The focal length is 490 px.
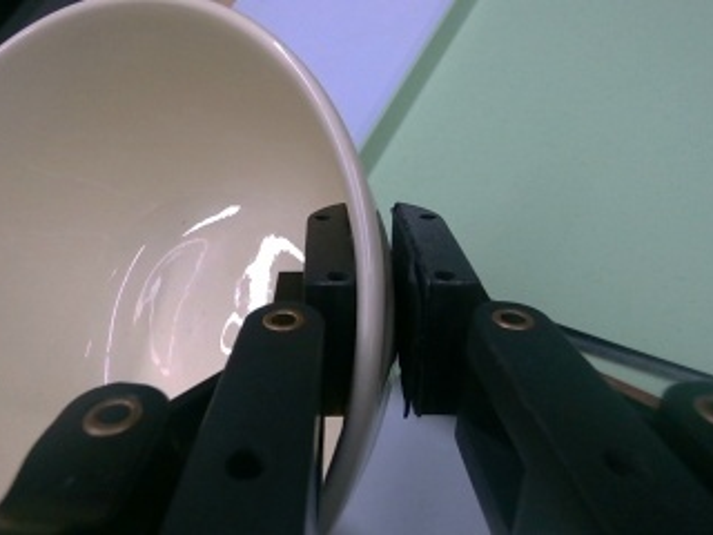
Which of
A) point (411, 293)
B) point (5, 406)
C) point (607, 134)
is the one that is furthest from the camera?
point (607, 134)

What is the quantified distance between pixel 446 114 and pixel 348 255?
0.670 ft

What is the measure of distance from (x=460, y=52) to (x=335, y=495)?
27.4 centimetres

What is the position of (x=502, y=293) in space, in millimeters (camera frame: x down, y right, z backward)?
(11, 64, -214)

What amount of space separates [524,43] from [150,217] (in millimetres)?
225

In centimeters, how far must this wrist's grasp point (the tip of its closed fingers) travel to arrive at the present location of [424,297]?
2.9

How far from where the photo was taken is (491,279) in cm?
21.9

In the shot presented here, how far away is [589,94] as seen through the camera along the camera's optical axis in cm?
24.5

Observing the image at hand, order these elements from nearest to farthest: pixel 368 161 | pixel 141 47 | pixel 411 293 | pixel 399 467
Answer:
pixel 411 293, pixel 141 47, pixel 399 467, pixel 368 161

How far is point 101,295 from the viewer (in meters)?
0.172

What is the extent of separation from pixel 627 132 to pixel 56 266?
249 mm

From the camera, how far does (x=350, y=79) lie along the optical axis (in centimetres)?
31.5

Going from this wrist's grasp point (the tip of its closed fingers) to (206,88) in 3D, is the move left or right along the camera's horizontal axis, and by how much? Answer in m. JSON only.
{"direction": "left", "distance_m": 0.045}

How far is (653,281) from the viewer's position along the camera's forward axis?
0.195 m

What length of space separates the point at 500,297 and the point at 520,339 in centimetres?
14.8

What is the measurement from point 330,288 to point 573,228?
17.0 cm

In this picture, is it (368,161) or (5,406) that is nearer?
(5,406)

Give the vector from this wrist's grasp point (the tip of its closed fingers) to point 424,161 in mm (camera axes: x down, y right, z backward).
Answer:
(-52, 35, -154)

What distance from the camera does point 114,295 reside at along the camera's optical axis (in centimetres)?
17.2

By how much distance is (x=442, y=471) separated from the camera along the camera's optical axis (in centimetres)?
19.1

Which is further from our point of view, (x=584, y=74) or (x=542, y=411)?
(x=584, y=74)

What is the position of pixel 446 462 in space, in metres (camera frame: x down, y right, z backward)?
(0.077, 0.036, -0.192)

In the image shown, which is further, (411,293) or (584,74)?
(584,74)

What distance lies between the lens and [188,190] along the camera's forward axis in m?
0.169

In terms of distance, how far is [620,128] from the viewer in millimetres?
231

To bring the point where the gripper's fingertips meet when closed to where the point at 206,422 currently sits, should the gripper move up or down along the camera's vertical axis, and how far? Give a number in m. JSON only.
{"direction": "down", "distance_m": 0.023}

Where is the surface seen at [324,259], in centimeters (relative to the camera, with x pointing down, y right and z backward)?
(-0.1, -0.6, -8.9)
